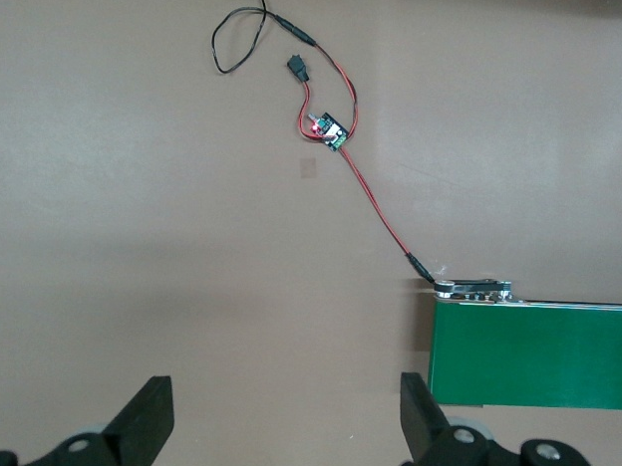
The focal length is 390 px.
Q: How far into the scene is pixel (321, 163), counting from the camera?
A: 22.9 inches.
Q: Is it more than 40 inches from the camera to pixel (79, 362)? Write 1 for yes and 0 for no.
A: 0
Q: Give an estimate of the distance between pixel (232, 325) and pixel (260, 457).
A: 9.1 inches.
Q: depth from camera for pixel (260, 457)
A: 24.7 inches.
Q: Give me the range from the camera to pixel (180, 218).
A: 23.1 inches.
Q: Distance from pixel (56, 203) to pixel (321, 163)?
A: 15.9 inches.
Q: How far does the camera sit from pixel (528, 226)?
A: 23.4 inches.
